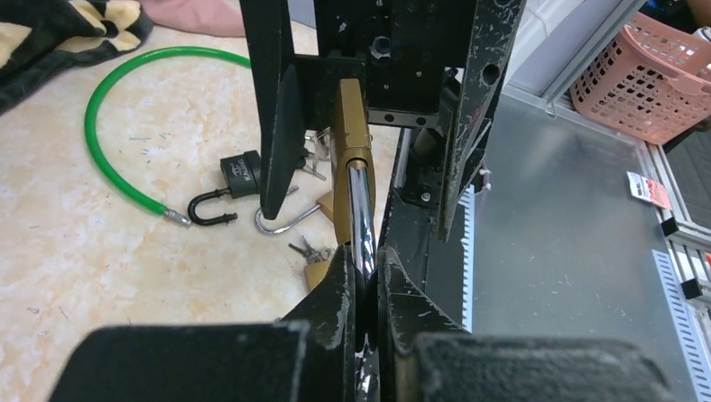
Q: Camera distance of point (540,283)? Give it in inches. Leave out the unit.
A: 21.4
Q: I'd like to know the distance between point (24,26) and point (172,318). Give it in inches. Leave out the unit.
A: 14.8
Q: Between point (647,226) and point (133,309), how far is it? Give it in inches. Leave out the unit.
A: 31.7
Q: Point (647,226) is how far from the camera? Give it in inches. Leave out the unit.
A: 26.8
Q: Depth estimate for point (148,232), please. Give it in inches. Leave out the unit.
A: 17.2
